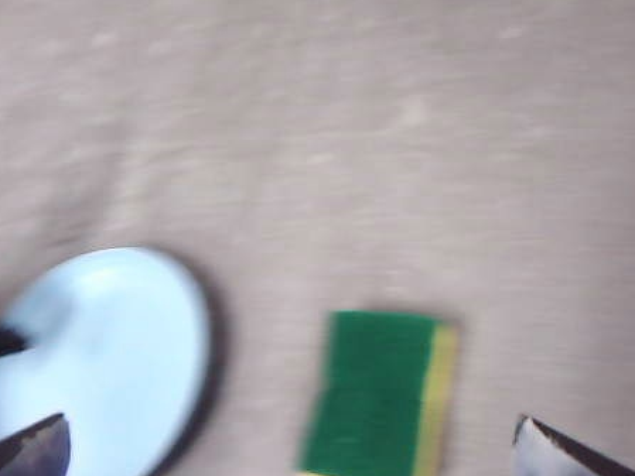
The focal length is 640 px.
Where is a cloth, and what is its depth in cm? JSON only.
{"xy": [378, 401], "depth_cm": 35.5}
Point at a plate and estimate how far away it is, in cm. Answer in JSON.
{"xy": [101, 375], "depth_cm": 47.4}
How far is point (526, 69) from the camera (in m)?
0.438
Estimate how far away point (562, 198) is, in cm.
39.1
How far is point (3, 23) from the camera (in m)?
0.760
